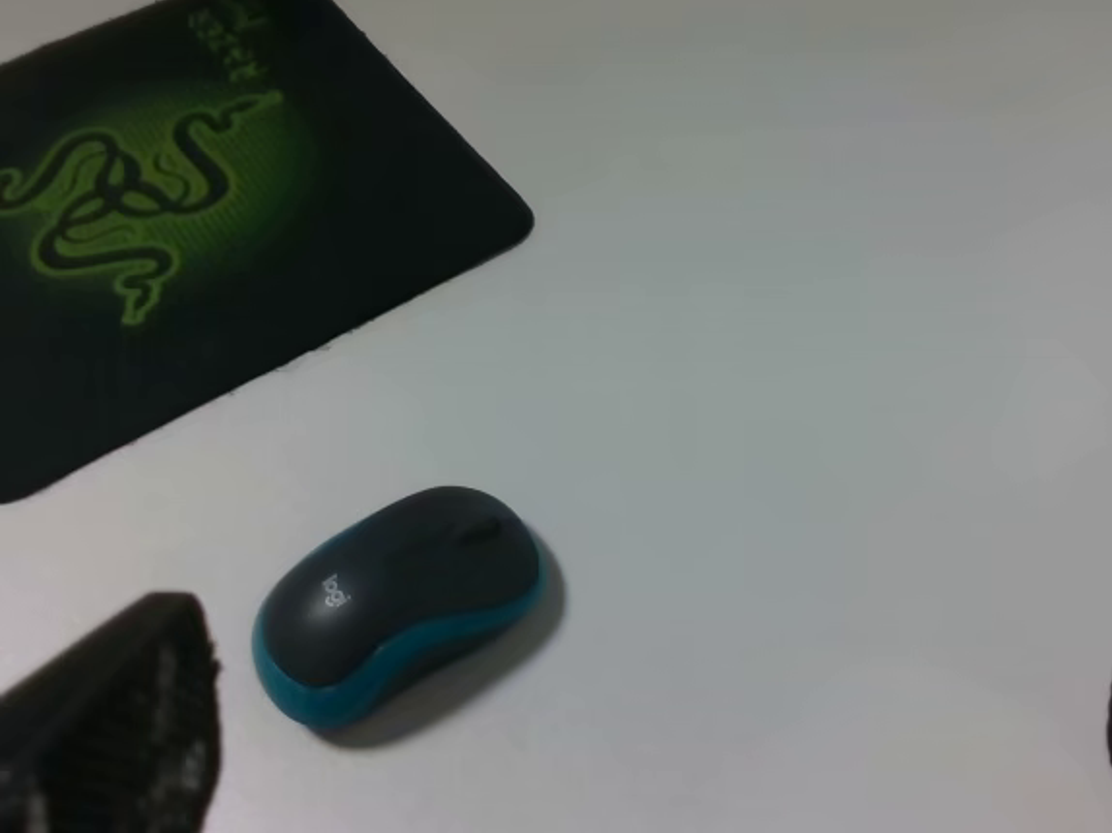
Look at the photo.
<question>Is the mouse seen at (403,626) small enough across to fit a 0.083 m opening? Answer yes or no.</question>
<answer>yes</answer>
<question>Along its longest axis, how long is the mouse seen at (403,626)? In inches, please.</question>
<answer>Best guess, 3.8 in.</answer>
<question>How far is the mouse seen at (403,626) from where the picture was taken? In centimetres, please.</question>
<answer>Approximately 36.8 cm.</answer>
